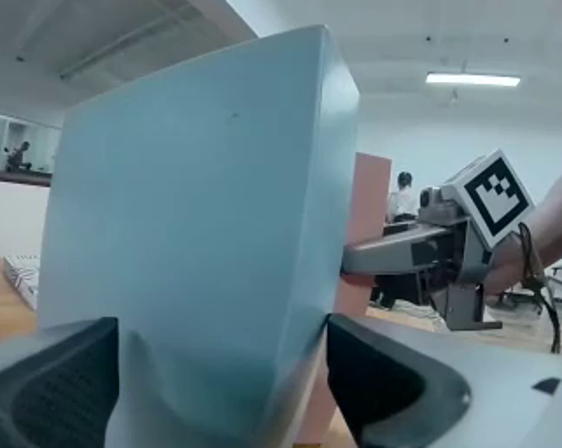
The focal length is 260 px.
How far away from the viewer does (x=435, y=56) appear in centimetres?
321.5

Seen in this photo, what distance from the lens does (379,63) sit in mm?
3615

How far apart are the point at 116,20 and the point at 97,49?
1.061 metres

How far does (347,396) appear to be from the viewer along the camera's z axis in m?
0.081

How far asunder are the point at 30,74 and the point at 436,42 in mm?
6911

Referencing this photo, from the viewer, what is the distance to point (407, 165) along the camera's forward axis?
436.2 cm

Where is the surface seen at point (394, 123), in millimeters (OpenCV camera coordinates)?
(2051, -1699, 4399)

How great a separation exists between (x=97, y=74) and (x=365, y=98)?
5416 mm

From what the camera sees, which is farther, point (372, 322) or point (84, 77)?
point (84, 77)

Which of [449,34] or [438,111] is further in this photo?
[438,111]

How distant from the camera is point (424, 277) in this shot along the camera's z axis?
0.246 metres

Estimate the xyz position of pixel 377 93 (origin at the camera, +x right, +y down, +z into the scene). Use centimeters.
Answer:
(181.1, -227.3, 440.4)

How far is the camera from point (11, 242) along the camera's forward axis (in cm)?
49.3

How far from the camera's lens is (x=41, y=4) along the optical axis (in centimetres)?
188.1

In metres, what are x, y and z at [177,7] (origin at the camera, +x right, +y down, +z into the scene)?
(-1.214, -2.785, 2.528)

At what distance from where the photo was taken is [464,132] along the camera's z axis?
4002 mm

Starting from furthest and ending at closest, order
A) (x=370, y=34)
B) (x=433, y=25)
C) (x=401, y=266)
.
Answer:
(x=370, y=34) > (x=433, y=25) > (x=401, y=266)

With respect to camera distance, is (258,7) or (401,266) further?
(258,7)

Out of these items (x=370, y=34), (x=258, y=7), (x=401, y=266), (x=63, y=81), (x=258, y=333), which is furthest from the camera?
(x=63, y=81)

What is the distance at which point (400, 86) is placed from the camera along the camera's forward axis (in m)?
4.043

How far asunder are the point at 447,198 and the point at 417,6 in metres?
3.443

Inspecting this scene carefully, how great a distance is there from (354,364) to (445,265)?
0.198 meters

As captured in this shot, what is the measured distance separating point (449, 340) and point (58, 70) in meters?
6.518
